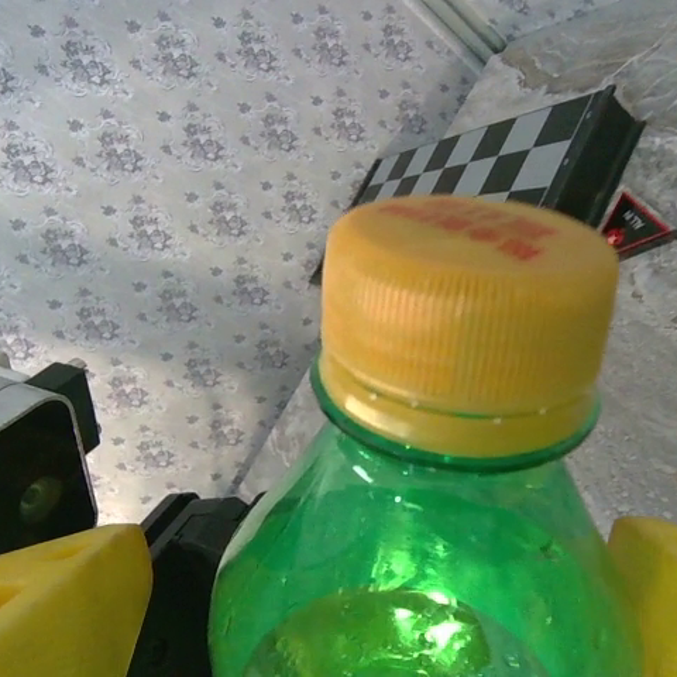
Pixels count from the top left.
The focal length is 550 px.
Determine whether the green bottle or the yellow cap at [466, 306] is closer to the gripper's fingertip. Tell me briefly. Closest is the green bottle.
